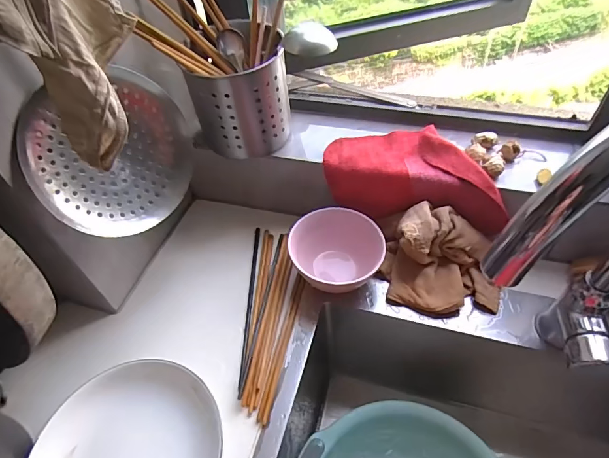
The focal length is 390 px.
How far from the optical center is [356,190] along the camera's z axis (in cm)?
51.0

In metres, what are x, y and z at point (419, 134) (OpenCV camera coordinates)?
(0.150, -0.123, 0.515)

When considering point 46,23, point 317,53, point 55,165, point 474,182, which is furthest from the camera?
point 474,182

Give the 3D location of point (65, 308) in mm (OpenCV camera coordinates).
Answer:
(-306, 101, 505)

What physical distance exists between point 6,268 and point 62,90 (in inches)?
5.32

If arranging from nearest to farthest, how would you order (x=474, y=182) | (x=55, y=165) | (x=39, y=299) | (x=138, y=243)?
(x=39, y=299)
(x=55, y=165)
(x=474, y=182)
(x=138, y=243)

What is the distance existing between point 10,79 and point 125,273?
0.260m

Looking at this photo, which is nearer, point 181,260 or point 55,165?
point 55,165

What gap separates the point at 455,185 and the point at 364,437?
0.345m

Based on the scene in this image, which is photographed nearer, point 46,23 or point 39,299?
point 46,23

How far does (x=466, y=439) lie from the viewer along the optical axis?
50.7cm

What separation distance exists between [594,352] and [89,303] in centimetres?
56.3

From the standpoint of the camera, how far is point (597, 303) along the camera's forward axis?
388mm

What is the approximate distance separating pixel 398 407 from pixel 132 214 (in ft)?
1.366

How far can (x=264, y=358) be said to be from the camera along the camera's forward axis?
45.2cm

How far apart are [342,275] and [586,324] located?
265mm

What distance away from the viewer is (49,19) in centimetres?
25.5

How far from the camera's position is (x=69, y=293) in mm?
490

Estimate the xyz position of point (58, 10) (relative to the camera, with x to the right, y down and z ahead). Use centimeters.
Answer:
(-16.1, -14.3, 25.9)

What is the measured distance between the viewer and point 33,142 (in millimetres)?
349

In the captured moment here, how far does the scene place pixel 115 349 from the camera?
0.504 meters

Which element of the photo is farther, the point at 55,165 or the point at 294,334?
the point at 294,334

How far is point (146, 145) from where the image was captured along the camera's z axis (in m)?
0.433
